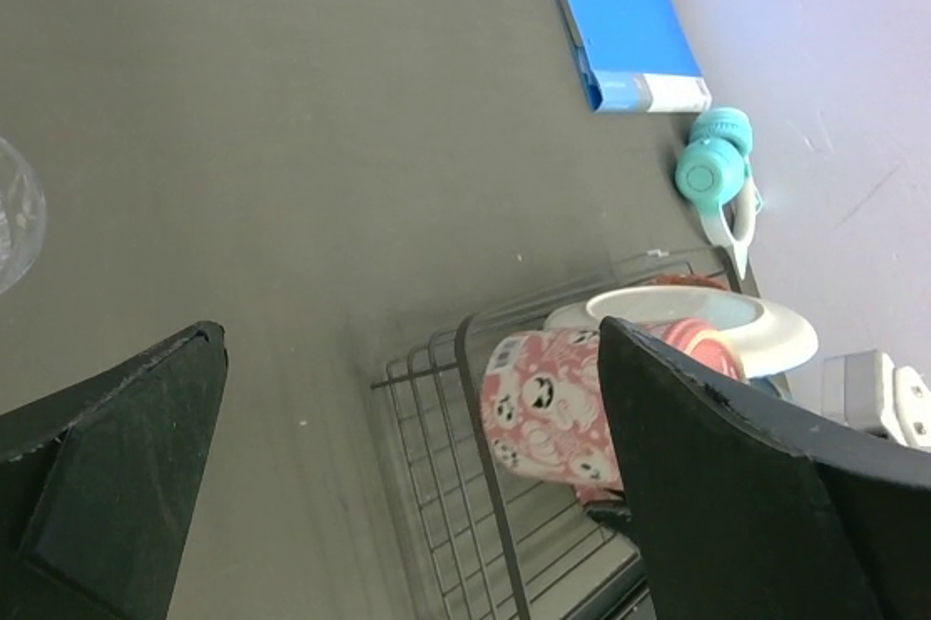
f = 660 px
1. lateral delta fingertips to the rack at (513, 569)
62 mm to the right
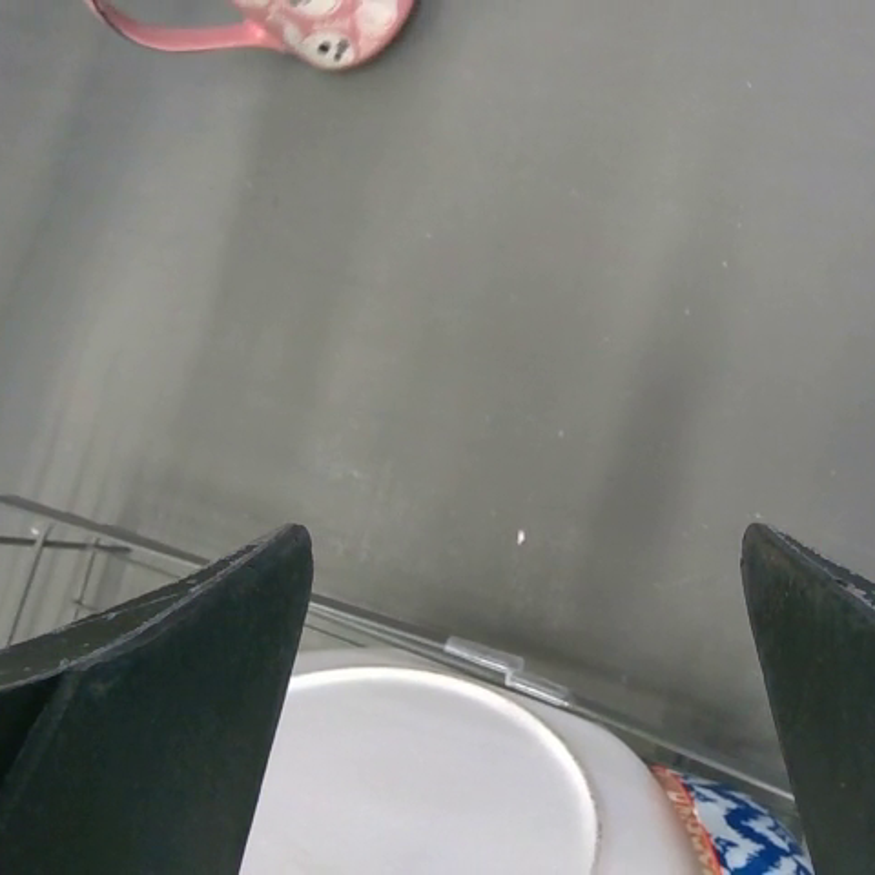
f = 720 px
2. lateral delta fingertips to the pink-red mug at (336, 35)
98 mm to the left
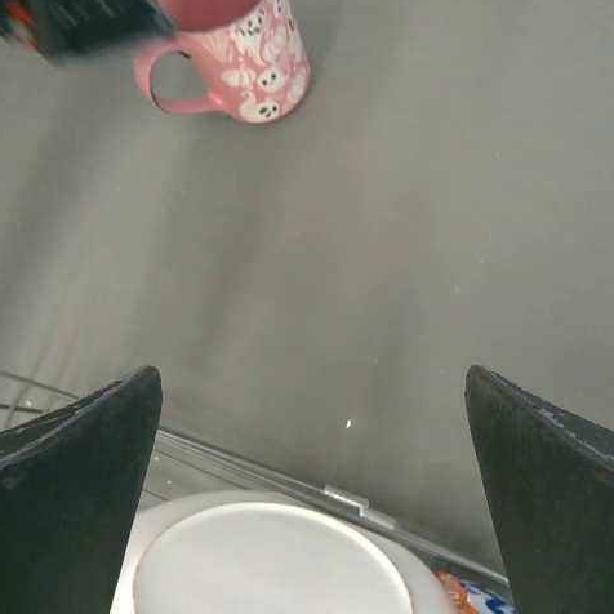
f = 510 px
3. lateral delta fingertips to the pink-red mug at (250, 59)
49 mm to the left
